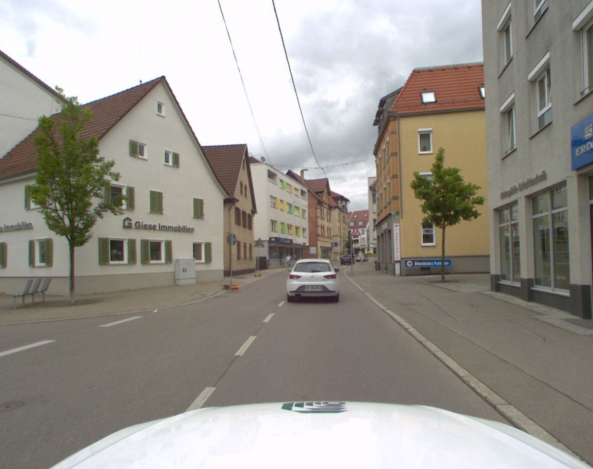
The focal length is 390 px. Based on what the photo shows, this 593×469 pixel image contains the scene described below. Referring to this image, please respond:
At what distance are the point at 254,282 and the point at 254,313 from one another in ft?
44.9

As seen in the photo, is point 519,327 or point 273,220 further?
point 273,220

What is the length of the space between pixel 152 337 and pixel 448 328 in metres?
5.79

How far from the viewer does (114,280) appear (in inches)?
714

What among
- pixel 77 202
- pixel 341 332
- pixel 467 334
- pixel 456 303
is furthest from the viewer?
pixel 77 202

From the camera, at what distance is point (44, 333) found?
856cm

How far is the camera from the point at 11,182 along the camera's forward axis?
1888 centimetres

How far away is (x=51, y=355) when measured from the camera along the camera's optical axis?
6.33 meters

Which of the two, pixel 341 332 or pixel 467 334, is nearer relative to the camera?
pixel 467 334

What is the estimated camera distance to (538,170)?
9.93 metres

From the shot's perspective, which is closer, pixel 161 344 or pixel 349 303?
pixel 161 344

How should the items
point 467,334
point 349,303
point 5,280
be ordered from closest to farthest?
point 467,334 → point 349,303 → point 5,280

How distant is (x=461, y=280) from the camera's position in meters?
19.3

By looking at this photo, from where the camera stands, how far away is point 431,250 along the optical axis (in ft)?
85.7

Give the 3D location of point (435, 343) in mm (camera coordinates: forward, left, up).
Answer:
(6359, -2336, -1795)

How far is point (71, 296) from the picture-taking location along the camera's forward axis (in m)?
13.9

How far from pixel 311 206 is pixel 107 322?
211ft

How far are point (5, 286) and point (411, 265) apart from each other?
2254cm

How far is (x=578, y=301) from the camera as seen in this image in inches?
317

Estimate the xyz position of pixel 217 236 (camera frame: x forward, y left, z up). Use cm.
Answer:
(2415, 481, -14)

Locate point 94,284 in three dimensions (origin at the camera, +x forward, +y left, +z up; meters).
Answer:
(17.28, 8.78, -2.19)

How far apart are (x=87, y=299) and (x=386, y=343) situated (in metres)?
13.0

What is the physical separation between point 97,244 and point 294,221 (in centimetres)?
4150
